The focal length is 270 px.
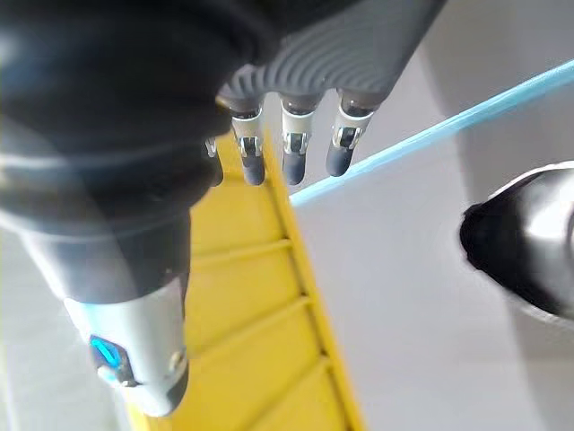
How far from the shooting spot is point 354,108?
0.110m

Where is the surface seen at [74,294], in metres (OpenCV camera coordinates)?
(-0.047, 0.016, 0.062)

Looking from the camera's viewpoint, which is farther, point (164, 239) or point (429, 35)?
point (429, 35)

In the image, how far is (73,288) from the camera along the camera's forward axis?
0.198 feet

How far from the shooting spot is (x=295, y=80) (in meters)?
0.071

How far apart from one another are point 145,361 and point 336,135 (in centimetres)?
13.0

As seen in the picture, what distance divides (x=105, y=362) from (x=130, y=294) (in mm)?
36

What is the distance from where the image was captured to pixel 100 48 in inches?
1.47

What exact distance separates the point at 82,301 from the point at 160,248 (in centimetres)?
2.2

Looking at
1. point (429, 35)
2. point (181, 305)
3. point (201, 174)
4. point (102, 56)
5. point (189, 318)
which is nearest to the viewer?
point (102, 56)

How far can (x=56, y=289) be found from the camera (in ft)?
0.204

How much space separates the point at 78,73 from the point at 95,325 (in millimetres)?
61

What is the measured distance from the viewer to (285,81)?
71mm

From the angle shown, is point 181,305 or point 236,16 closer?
point 236,16

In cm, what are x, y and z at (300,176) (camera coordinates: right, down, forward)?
(1.4, -3.2, 17.4)

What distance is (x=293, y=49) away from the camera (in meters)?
0.061

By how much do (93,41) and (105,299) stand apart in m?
0.052

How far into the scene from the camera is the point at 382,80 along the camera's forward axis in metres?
0.077

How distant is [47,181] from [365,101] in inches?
3.75

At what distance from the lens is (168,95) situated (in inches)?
1.80

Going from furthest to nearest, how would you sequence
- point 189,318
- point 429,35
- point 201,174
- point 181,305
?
point 429,35
point 189,318
point 181,305
point 201,174

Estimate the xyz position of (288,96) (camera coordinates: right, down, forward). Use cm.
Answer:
(0.3, -4.7, 9.8)
